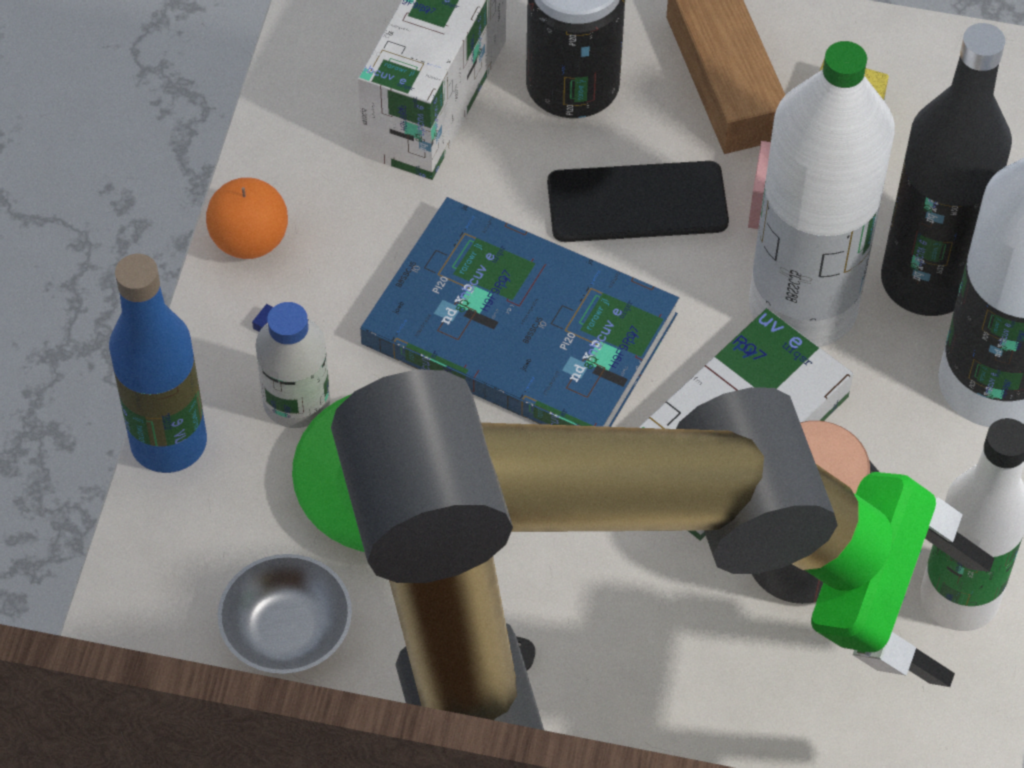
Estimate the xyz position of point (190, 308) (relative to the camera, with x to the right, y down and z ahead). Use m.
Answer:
(-0.257, -0.060, 2.218)

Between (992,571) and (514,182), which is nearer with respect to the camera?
(992,571)

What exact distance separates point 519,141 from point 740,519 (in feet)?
2.178

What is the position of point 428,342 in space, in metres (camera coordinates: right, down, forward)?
(-0.065, -0.032, 2.174)

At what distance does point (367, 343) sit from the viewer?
219.5 centimetres

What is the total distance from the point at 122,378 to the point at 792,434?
541mm

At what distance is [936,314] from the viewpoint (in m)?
2.217

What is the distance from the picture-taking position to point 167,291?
3.248 metres

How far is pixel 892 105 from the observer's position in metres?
2.331

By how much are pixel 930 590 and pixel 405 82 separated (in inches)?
22.71

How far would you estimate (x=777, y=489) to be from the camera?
172.7 cm

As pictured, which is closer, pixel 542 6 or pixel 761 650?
pixel 761 650

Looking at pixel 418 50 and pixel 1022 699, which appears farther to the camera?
pixel 418 50

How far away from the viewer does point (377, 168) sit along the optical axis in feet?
7.522

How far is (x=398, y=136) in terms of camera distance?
2254 mm

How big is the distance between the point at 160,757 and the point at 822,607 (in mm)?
520

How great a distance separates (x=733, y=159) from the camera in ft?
7.547

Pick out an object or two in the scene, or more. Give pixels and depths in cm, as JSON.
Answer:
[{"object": "phone", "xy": [637, 201], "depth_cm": 226.7}, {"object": "book", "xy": [520, 319], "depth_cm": 218.6}]
